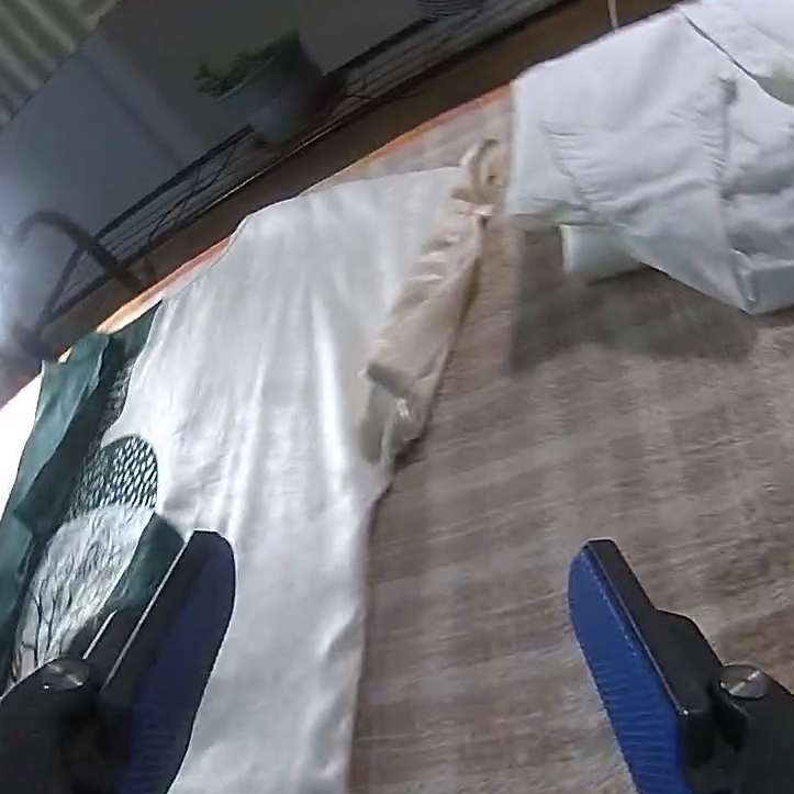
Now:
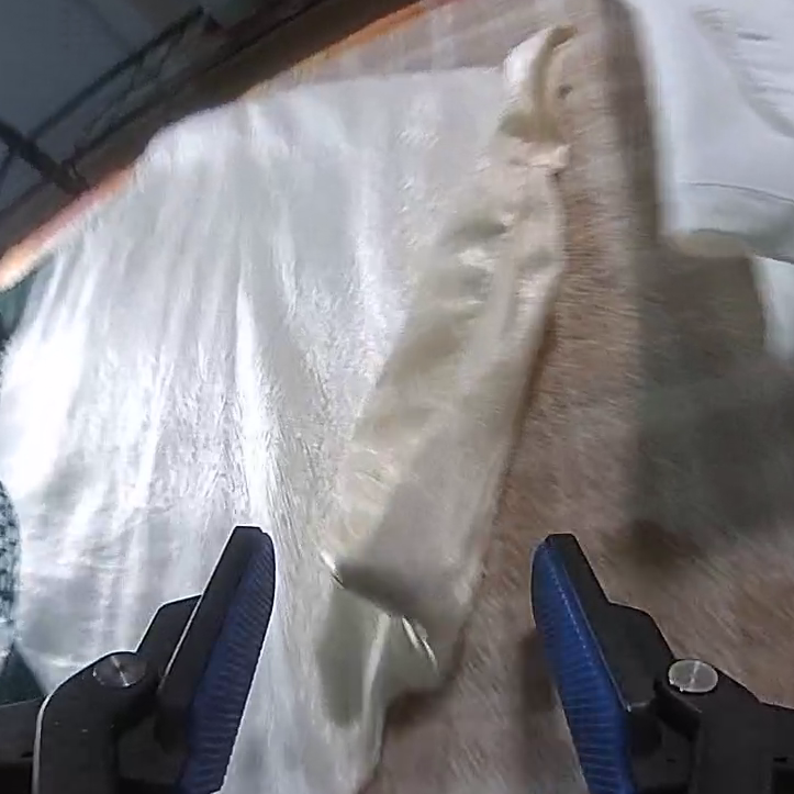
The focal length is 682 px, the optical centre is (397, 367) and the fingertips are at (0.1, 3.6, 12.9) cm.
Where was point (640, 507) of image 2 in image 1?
[513, 352]
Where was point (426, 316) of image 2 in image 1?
[415, 279]
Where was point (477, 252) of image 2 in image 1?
[436, 254]
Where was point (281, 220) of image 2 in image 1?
[336, 259]
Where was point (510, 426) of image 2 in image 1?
[454, 326]
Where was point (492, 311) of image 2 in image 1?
[444, 280]
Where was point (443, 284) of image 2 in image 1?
[417, 269]
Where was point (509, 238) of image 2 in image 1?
[455, 247]
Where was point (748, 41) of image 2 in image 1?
[565, 134]
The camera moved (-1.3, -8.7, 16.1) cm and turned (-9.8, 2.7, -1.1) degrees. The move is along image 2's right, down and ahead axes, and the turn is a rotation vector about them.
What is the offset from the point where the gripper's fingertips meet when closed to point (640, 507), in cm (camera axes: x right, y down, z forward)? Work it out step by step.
Same point in image 1: (513, 352)
Lens distortion: significant, but it mostly cancels in the depth
Corrected for the turn = (513, 352) rotated by (9.8, -2.7, 1.1) degrees = (483, 236)
Shift in y = 236 − 507 = -271 px
Pixels from centre = 236 − 367 = -131 px
Depth = (focal length × move down − pixels from centre × move ahead) / shift = (682 × (-8.7) − (-131) × 16.1) / (-271) = (-5933.4 − (-2109.1)) / (-271) = -3824.3 / (-271) = 14.1 cm
Right of the camera ≈ 5.3 cm
Down from the camera ≈ 3.1 cm
Offset = (right, down, depth) − fingertips = (5.3, 3.1, 14.1) − (0.1, 3.6, 12.9) = (5.2, -0.5, 1.2) cm
Between the fingers? no
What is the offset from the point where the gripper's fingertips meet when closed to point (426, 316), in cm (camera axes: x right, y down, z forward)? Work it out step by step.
Same point in image 1: (415, 279)
Lens distortion: small
Corrected for the turn = (415, 279) rotated by (9.8, -2.7, 1.1) degrees = (386, 157)
Shift in y = 157 − 316 = -159 px
Pixels from centre = 157 − 367 = -210 px
Depth = (focal length × move down − pixels from centre × move ahead) / shift = (682 × (-8.7) − (-210) × 16.1) / (-159) = (-5933.4 − (-3381)) / (-159) = -2552.4 / (-159) = 16.1 cm
Right of the camera = (x − centre x) × depth / focal length = (426 − 397) × 16.1 / 682 = 0.7 cm
Down from the camera = (y − centre y) × depth / focal length = (316 − 367) × 16.1 / 682 = -1.2 cm
Offset = (right, down, depth) − fingertips = (0.7, -1.2, 16.1) − (0.1, 3.6, 12.9) = (0.6, -4.8, 3.2) cm
Between the fingers? no
